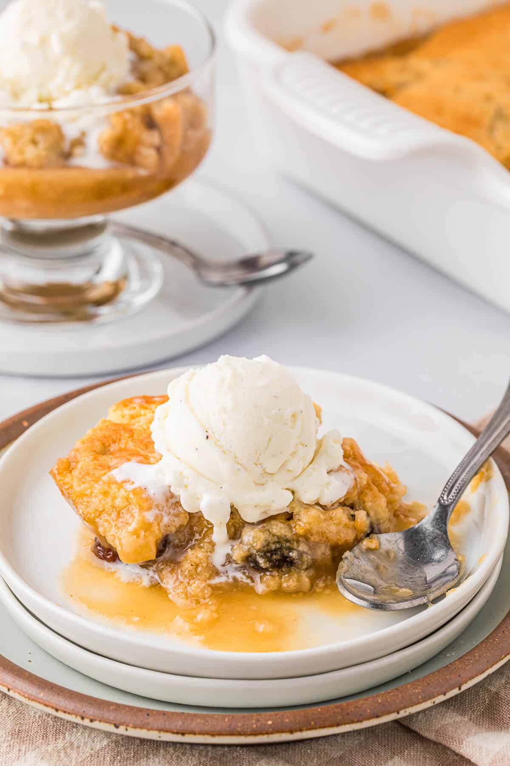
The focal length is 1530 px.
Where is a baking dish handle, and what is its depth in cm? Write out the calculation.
Location: (346, 110)
Endpoints: (271, 74), (447, 141)
Apparent size = √((447 − 271)² + (141 − 74)²) = 188 px
Actual size ≈ 8.0 cm
Depth = focal length × actual size / apparent size = 1530 × 8.0 / 188 = 65.1 cm
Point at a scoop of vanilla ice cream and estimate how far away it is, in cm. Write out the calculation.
Location: (244, 444)
Endpoints: (158, 407), (349, 486)
Apparent size = √((349 − 158)² + (486 − 407)²) = 207 px
Actual size ≈ 6.3 cm
Depth = focal length × actual size / apparent size = 1530 × 6.3 / 207 = 46.6 cm
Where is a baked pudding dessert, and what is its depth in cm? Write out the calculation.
Location: (228, 485)
Endpoints: (53, 470), (423, 509)
Apparent size = √((423 − 53)² + (509 − 470)²) = 372 px
Actual size ≈ 11.4 cm
Depth = focal length × actual size / apparent size = 1530 × 11.4 / 372 = 46.9 cm
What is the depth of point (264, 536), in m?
0.46
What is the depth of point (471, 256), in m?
0.67
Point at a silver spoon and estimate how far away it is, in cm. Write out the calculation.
Location: (222, 270)
Endpoints: (112, 233), (308, 260)
Apparent size = √((308 − 112)² + (260 − 233)²) = 198 px
Actual size ≈ 8.9 cm
Depth = focal length × actual size / apparent size = 1530 × 8.9 / 198 = 68.8 cm
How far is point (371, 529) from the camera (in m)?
0.47
